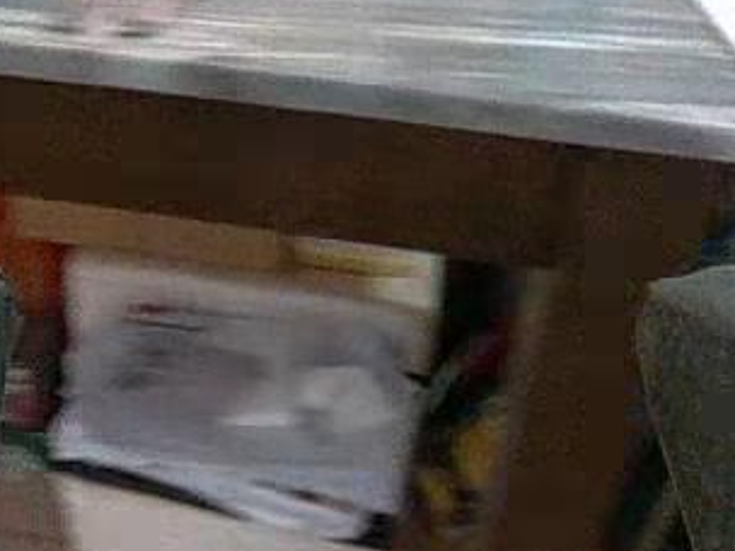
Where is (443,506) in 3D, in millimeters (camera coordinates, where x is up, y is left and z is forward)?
(-264, -84, 1142)

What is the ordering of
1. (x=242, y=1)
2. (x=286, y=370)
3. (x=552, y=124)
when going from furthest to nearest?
(x=286, y=370) > (x=242, y=1) > (x=552, y=124)

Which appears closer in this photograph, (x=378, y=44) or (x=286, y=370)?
(x=378, y=44)

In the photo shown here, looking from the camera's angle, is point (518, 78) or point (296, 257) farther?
point (296, 257)

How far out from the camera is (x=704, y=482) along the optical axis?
9.4 cm

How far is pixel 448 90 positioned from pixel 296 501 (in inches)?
20.69

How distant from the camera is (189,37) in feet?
1.405

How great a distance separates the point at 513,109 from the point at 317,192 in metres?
0.097

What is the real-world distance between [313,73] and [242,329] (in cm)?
61.9

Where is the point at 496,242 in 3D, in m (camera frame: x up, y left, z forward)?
(0.016, -0.059, 0.466)

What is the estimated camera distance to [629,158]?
1.403ft

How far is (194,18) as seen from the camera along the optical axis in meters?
0.450

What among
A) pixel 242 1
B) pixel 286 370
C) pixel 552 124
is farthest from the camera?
pixel 286 370

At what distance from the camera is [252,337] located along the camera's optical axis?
991mm

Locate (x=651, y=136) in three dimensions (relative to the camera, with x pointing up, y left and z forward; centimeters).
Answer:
(5.7, -11.4, 41.2)

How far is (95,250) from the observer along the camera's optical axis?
3.431 ft

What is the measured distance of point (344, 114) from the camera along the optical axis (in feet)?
1.370

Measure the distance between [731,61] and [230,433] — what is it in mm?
561

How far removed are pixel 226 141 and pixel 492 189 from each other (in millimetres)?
120

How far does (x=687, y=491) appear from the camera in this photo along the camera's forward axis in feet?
0.321

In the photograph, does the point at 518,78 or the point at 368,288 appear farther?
the point at 368,288

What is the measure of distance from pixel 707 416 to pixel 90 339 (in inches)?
36.82

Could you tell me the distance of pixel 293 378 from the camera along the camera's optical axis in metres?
0.949
